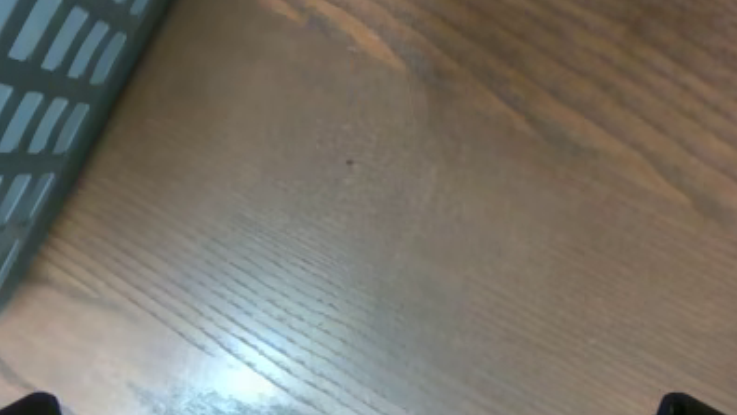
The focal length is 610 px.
Estimate how far from the lens the spot at [509, 267] is. Roughly is fine.
Answer: 318 millimetres
How much distance separates the camera from the spot at [391, 300]? Roughly is fine.
Answer: 320 millimetres
Tell me how far into the scene the spot at [644, 371] sits, measured from the camera. Roughly is fine.
Answer: 315 millimetres
So is the spot at [408, 13] further from the camera than 700 millimetres, would you say?
Answer: no
Find the distance between the spot at [144, 13] and the camera. Roughly is fine.
Answer: 285 millimetres
